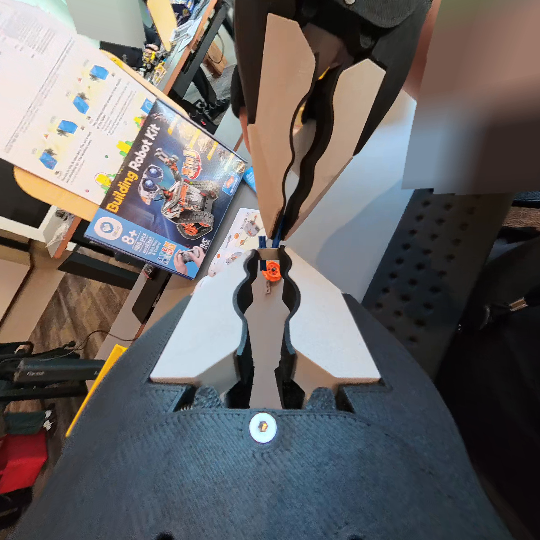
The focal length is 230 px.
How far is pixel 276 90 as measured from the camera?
10.7 cm

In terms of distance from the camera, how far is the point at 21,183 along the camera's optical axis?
44.3 cm

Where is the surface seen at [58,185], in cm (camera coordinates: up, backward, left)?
(17.4, -46.5, 43.4)

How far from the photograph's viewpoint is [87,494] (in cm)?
4.1

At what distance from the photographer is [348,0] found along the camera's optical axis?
97 mm

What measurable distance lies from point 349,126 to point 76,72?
624 mm

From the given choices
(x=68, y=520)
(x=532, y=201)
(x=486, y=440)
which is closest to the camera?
(x=68, y=520)

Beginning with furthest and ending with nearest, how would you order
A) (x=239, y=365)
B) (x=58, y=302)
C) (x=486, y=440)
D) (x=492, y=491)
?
(x=58, y=302) → (x=492, y=491) → (x=486, y=440) → (x=239, y=365)

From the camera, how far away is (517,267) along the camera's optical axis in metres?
0.237

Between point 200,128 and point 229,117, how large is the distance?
317mm

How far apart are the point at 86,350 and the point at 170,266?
2.738 m

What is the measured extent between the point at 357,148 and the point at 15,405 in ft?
15.667

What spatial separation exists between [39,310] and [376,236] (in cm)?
577.1

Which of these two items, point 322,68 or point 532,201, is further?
point 532,201

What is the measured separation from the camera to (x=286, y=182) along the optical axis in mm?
495

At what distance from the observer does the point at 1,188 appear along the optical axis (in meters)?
1.230

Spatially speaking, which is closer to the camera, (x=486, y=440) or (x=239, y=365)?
(x=239, y=365)

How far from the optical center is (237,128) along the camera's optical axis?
2.288 feet

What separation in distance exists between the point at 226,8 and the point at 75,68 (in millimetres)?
1927

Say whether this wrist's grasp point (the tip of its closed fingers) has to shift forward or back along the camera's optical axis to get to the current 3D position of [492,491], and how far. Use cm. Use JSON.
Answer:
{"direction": "forward", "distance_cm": 11.2}

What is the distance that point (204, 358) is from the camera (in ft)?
0.227

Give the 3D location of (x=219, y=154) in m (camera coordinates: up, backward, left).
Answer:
(0.269, -0.527, 0.117)

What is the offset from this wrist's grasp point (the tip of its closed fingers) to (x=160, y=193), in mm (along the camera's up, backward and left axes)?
(150, -330, 232)

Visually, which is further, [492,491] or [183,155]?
[183,155]

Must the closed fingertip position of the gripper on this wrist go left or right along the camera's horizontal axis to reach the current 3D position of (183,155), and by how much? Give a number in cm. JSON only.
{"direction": "left", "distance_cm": 18.7}

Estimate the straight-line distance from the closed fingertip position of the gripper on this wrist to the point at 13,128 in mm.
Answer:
606

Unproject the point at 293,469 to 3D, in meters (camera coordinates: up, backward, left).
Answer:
(-0.039, -0.044, -0.005)
